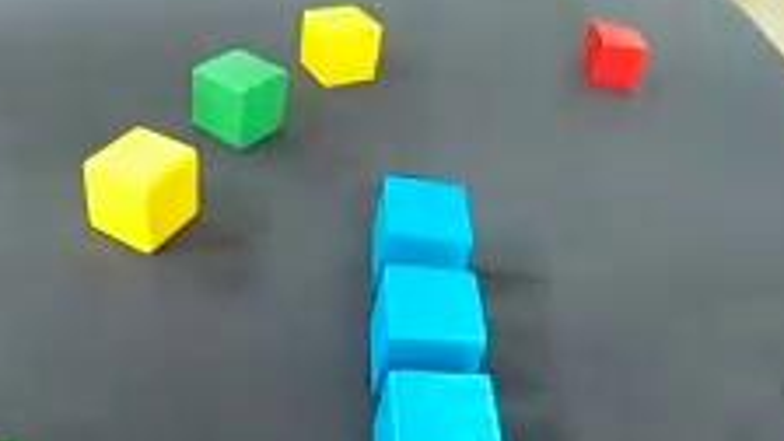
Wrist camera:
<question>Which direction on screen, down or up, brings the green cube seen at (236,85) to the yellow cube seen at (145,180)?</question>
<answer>Down.</answer>
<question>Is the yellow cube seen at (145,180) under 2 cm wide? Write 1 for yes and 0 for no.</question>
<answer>0</answer>
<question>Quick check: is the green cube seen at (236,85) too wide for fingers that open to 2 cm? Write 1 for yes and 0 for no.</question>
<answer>1</answer>
